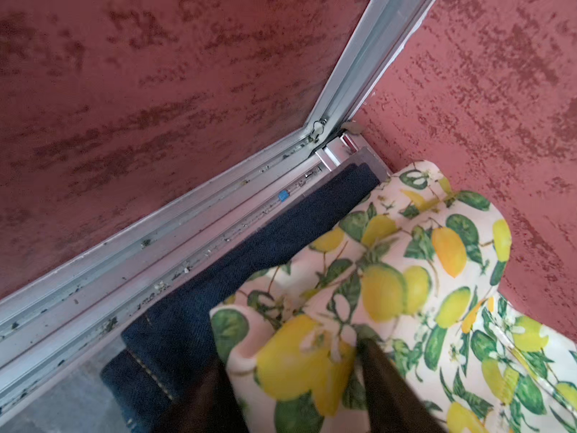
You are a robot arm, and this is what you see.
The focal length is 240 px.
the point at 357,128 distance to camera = 0.271 metres
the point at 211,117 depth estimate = 0.163 metres
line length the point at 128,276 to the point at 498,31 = 0.312 metres
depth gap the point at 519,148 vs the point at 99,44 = 0.098 metres
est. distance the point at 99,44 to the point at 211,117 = 0.078 metres
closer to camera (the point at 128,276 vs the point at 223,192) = The point at 128,276
